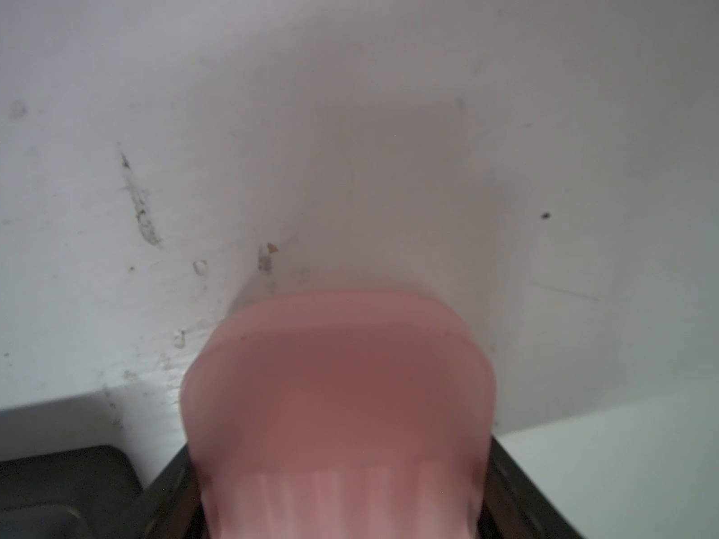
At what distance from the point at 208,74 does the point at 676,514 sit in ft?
0.646

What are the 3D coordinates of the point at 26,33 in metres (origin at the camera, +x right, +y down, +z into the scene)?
(-0.070, -0.046, 0.058)

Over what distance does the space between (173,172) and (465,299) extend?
80mm

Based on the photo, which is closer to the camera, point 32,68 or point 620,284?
point 32,68

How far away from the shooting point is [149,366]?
3.29 inches

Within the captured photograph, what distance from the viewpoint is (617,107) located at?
0.073 metres

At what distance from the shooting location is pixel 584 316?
90 millimetres

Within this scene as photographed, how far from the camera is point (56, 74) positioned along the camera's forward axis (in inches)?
2.39

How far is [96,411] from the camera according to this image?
8.6cm

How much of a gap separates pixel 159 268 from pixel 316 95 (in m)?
0.056

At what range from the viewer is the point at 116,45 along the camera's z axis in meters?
0.060

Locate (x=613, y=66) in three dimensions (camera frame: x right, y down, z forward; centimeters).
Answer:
(5.6, -4.2, 7.1)

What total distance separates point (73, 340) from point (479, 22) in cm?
12.6

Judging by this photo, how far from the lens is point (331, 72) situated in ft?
0.217

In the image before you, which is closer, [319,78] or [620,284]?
[319,78]

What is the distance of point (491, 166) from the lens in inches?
2.95
